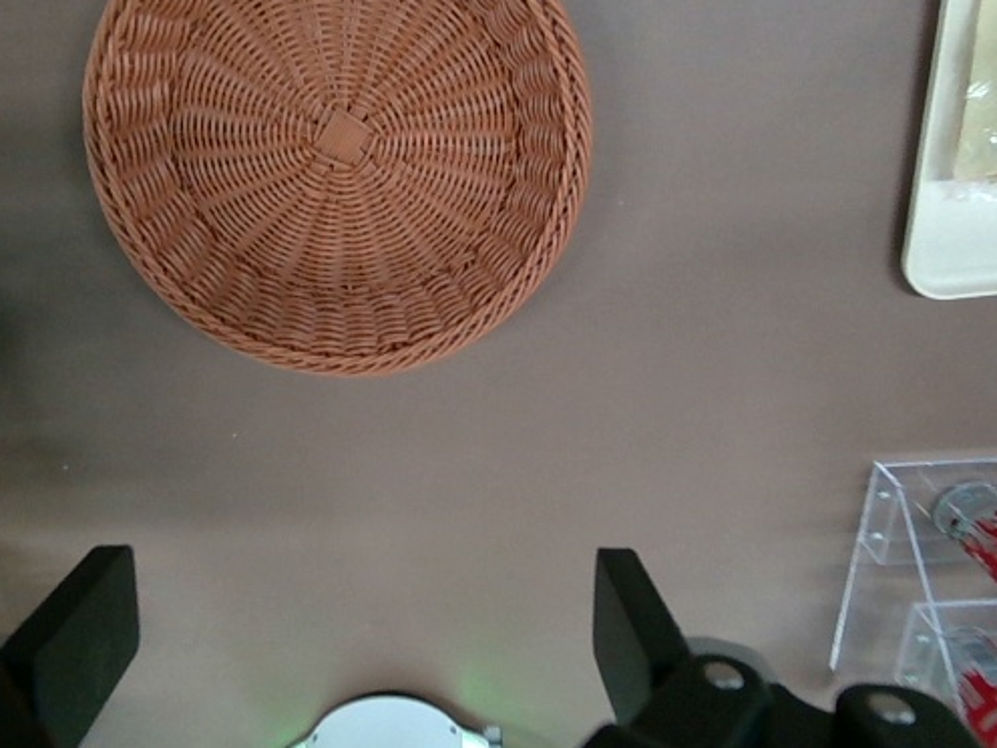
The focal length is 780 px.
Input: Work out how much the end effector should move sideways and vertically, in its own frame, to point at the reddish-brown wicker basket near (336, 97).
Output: 4.3 cm left; 12.8 cm up
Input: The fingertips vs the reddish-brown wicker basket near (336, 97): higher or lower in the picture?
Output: Lower
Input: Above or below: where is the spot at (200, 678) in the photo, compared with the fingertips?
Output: Below
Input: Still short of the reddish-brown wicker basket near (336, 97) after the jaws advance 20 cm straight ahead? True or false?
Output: True
